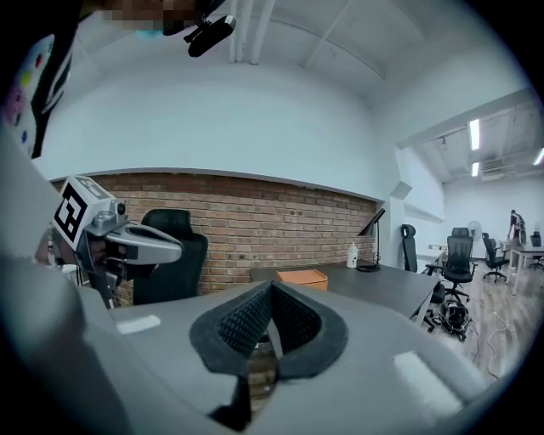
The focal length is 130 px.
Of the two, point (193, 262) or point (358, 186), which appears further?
point (358, 186)

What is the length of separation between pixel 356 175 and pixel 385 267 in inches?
36.29

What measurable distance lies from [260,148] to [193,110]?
2.121 ft

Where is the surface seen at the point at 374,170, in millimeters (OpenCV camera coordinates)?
(1205, -554, 1195)

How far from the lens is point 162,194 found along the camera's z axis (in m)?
0.821

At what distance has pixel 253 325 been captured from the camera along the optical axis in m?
0.071

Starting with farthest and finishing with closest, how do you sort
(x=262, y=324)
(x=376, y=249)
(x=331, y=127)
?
(x=376, y=249) > (x=331, y=127) > (x=262, y=324)

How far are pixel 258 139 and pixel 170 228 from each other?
866 millimetres

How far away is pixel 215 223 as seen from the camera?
0.915 meters

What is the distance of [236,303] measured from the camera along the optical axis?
0.065 meters

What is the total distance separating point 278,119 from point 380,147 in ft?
4.569

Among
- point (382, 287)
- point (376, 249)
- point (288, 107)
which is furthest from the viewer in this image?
point (376, 249)

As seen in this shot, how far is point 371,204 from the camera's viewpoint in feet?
4.355

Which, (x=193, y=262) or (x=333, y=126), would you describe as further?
(x=333, y=126)

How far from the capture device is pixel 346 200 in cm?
121.7

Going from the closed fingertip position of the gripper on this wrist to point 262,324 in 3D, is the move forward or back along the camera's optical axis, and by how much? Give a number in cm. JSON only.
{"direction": "back", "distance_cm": 2.7}

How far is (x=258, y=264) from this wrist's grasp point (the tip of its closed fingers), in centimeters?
92.8

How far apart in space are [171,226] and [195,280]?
14.51 inches

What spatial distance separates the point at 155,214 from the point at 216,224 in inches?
16.85

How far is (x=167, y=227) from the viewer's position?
0.680 metres

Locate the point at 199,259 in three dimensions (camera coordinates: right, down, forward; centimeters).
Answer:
(-43.1, 25.3, 71.2)

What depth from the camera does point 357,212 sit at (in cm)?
125.2

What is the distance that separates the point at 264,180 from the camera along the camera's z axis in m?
1.018

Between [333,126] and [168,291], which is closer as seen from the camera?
[168,291]

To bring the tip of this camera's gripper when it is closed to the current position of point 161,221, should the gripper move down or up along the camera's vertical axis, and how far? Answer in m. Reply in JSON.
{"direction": "up", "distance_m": 0.034}

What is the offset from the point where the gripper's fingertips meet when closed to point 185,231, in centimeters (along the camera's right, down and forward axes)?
(-51.1, 2.8, 60.3)

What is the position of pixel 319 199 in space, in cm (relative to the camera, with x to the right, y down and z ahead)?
(45.3, -17.6, 113.2)
